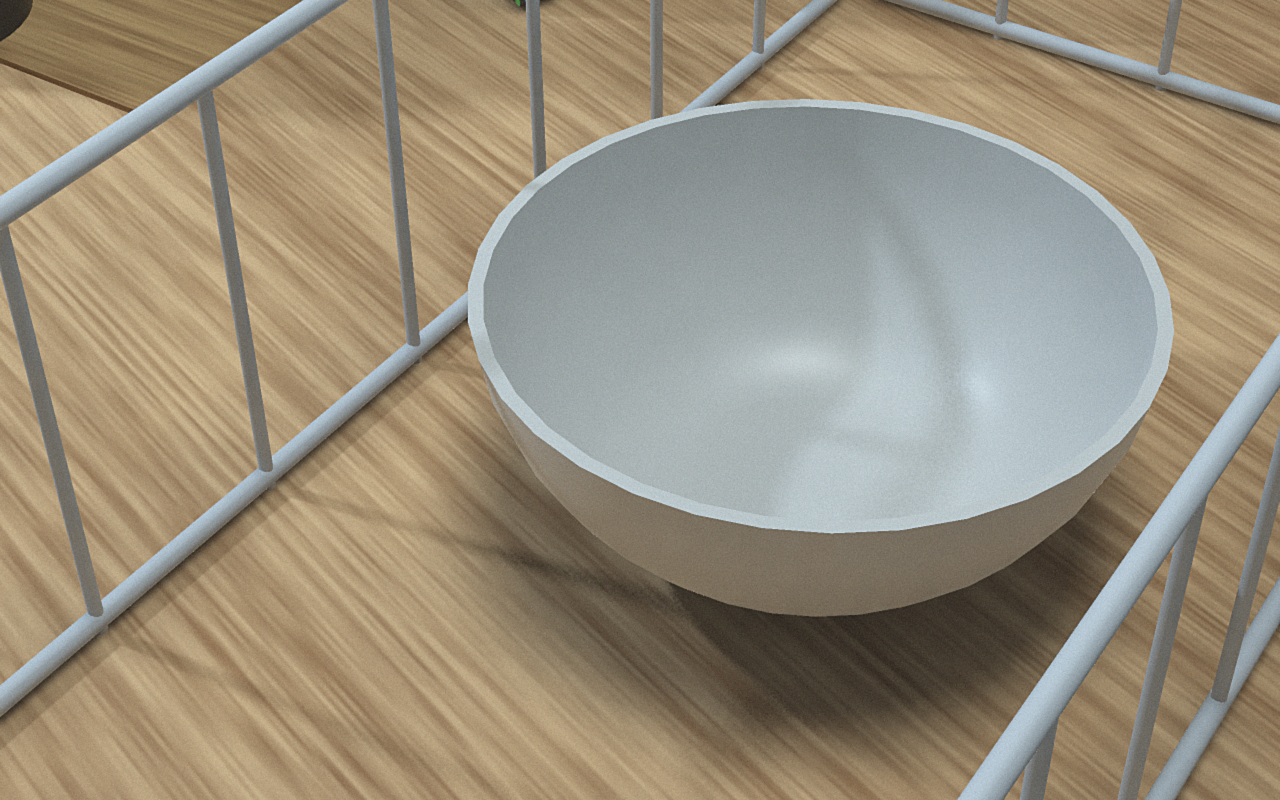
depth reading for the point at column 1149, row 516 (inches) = 17
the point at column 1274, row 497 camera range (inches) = 14
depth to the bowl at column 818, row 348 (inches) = 18
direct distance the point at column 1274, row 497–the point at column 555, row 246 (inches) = 6
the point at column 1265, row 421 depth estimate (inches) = 18
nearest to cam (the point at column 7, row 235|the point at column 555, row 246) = point at column 7, row 235
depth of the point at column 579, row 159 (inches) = 17
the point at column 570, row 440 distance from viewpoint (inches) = 17
